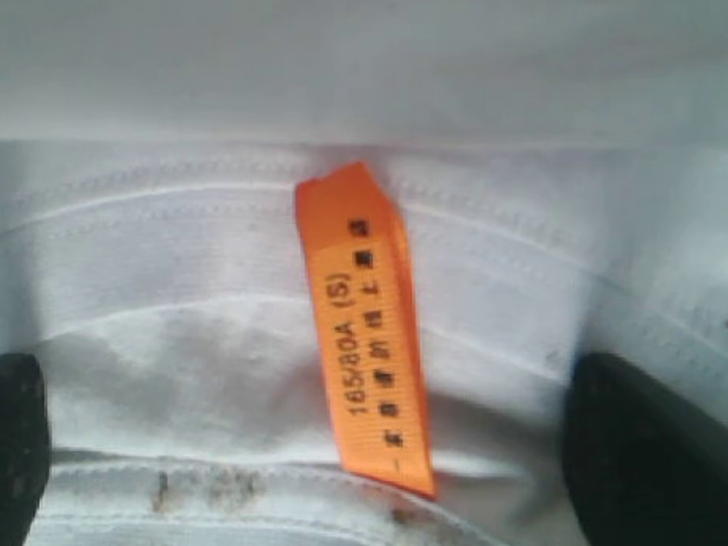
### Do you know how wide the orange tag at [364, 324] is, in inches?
0.5 in.

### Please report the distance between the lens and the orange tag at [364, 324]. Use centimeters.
10.6 cm.

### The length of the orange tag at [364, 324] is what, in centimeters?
4.8 cm.

